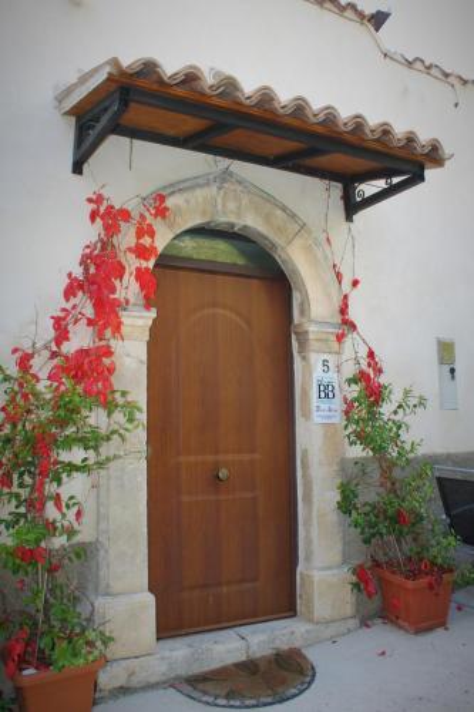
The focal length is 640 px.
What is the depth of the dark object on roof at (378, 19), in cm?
510.2
